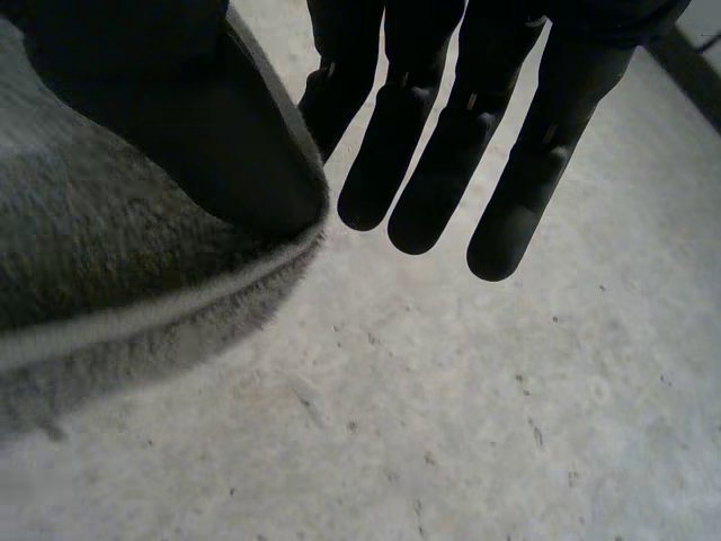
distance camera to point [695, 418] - 73 cm
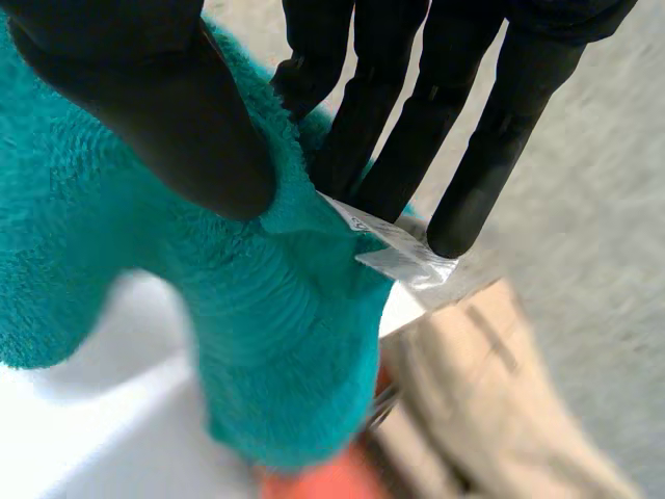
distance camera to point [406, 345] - 24 cm
